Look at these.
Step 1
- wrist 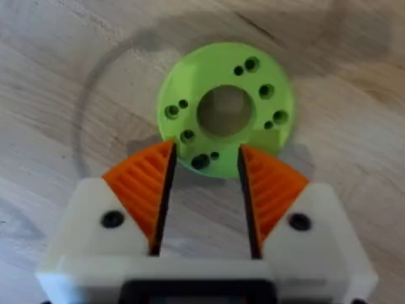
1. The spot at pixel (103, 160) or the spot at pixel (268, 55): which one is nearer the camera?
the spot at pixel (268, 55)
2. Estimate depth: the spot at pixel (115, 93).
21.3 centimetres
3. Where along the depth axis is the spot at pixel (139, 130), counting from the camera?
22.0 centimetres
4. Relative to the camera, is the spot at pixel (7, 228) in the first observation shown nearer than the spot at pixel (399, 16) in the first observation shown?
no
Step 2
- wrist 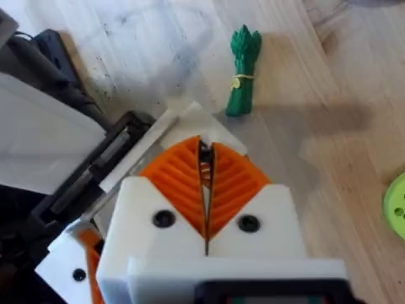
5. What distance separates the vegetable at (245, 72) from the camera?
35.3 centimetres
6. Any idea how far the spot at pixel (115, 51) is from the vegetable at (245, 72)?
17.2 centimetres
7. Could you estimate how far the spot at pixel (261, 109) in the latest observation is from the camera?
37.3 centimetres
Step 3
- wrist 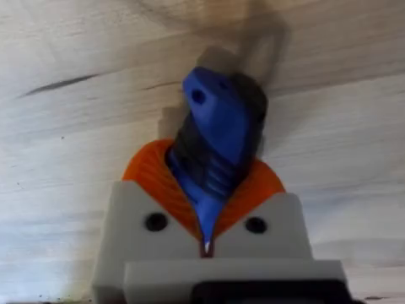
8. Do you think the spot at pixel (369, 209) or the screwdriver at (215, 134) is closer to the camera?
the screwdriver at (215, 134)
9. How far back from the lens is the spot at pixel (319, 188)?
22.5 centimetres
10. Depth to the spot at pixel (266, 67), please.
17.5 centimetres
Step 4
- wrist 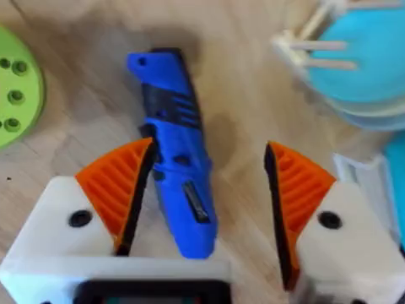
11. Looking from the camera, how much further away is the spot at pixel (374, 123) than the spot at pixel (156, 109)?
4.5 centimetres
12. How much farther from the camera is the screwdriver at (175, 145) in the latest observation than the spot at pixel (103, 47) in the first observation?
4.3 centimetres
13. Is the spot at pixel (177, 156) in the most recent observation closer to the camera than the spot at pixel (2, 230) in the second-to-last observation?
yes
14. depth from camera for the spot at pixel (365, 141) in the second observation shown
35.8 centimetres
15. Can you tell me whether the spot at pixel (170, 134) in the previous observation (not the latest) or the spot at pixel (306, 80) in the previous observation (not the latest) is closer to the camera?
the spot at pixel (306, 80) in the previous observation (not the latest)
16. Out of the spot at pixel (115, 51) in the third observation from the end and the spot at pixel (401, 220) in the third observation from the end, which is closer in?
the spot at pixel (401, 220) in the third observation from the end
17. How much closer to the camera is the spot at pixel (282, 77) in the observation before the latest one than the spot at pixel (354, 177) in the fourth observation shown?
22.9 centimetres
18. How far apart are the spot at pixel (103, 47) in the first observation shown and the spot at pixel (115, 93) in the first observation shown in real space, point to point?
3.1 centimetres
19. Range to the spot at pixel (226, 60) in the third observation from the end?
37.4 centimetres
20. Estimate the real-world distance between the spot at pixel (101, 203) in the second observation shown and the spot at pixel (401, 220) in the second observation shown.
31.5 centimetres
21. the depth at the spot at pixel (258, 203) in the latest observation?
36.3 centimetres
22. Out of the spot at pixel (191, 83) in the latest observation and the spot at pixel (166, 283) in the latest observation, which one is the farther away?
the spot at pixel (191, 83) in the latest observation
